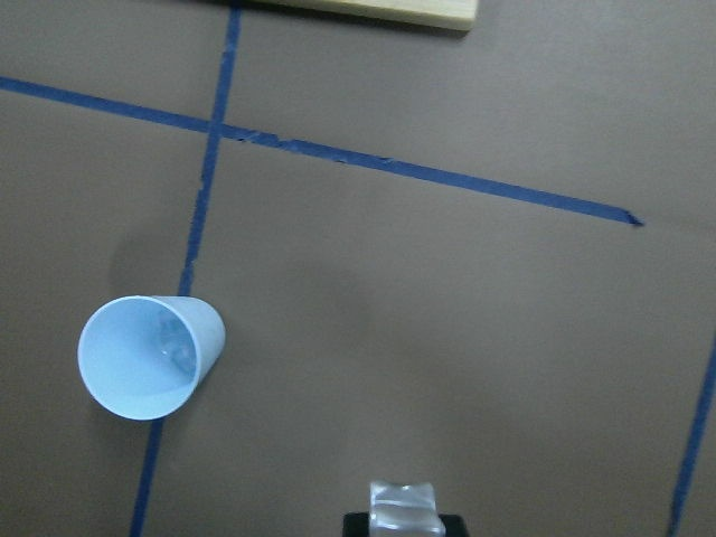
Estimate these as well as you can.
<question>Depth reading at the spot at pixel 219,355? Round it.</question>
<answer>About 16 inches</answer>
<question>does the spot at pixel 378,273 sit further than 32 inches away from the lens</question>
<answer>Nope</answer>
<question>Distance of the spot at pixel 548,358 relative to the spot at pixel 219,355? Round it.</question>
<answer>About 10 inches</answer>
